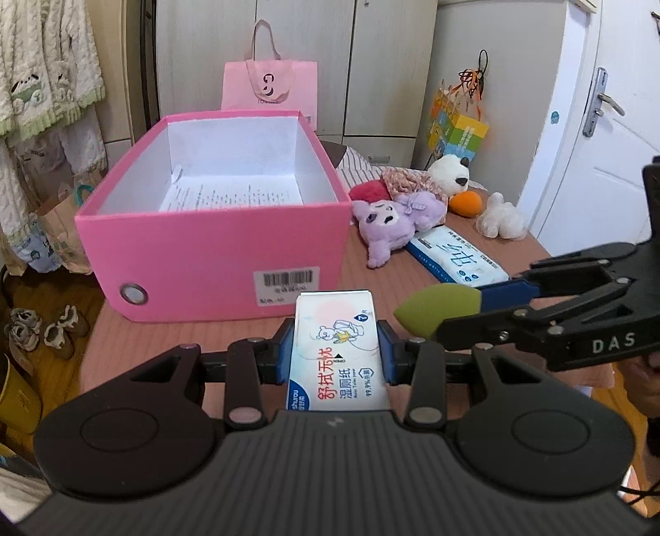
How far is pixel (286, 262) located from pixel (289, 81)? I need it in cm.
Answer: 88.9 centimetres
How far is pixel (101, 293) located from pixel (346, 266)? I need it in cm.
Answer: 123.7 centimetres
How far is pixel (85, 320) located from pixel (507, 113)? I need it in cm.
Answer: 164.9 centimetres
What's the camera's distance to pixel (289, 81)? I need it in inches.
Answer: 35.1 inches
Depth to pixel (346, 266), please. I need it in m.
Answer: 0.326 metres
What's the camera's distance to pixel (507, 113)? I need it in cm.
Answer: 72.5 centimetres
